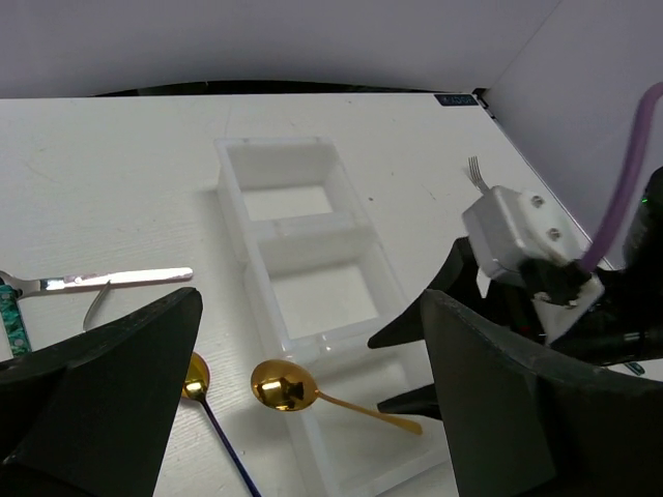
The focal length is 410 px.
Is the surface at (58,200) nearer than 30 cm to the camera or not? No
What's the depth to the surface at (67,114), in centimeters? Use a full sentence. From the lens, the surface at (67,114) is about 47.6 cm away.
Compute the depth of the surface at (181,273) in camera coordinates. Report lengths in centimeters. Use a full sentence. Along the camera's viewing axis, the surface at (181,273) is 41.9 cm out.
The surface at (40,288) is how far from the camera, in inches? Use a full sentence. From where the picture was taken, the surface at (40,288) is about 14.5 in away.
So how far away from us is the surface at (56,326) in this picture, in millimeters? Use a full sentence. In camera coordinates, the surface at (56,326) has a depth of 357 mm.
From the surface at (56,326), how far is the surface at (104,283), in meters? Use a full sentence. The direct distance between the surface at (56,326) and the surface at (104,283) works out to 0.055 m.
